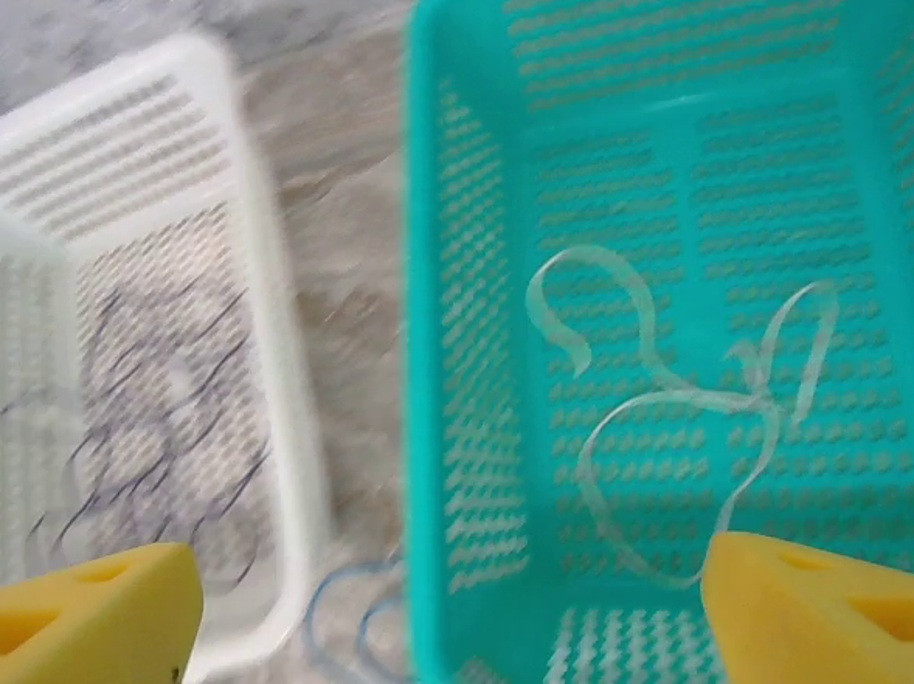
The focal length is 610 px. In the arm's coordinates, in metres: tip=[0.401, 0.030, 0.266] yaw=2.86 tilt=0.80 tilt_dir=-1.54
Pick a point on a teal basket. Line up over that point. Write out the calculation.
Teal basket: pixel (727, 126)
Spot straight below the gripper: (592, 537)
Gap right in the image ≈ 0.098 m
Gap up in the image ≈ 0.225 m
Image right, in the arm's axes = (cos(yaw), sin(yaw)) = (cos(2.86), sin(2.86)) = (-0.961, 0.278)
Image up, in the arm's axes = (-sin(yaw), cos(yaw)) = (-0.278, -0.961)
Move = gap right * image right + gap up * image up = 0.098 * (-0.961, 0.278) + 0.225 * (-0.278, -0.961) = (-0.157, -0.189) m
Goal = tip + move = (0.401, 0.030) + (-0.157, -0.189) = (0.244, -0.159) m
Distance to move = sqrt((-0.157)^2 + (-0.189)^2) = 0.246 m
Lined up to begin with (within 0.02 m)? 0.246 >= 0.02, so no
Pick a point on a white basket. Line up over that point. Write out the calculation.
White basket: pixel (120, 193)
Spot straight below the gripper: (592, 537)
Gap right in the image ≈ -0.311 m
Gap up in the image ≈ 0.244 m
Image right, in the arm's axes = (cos(yaw), sin(yaw)) = (cos(2.86), sin(2.86)) = (-0.961, 0.278)
Image up, in the arm's axes = (-sin(yaw), cos(yaw)) = (-0.278, -0.961)
Move = gap right * image right + gap up * image up = -0.311 * (-0.961, 0.278) + 0.244 * (-0.278, -0.961) = (0.231, -0.321) m
Goal = tip + move = (0.401, 0.030) + (0.231, -0.321) = (0.632, -0.291) m
Distance to move = sqrt(0.231^2 + (-0.321)^2) = 0.395 m
Lined up to begin with (within 0.02 m)? 0.395 >= 0.02, so no
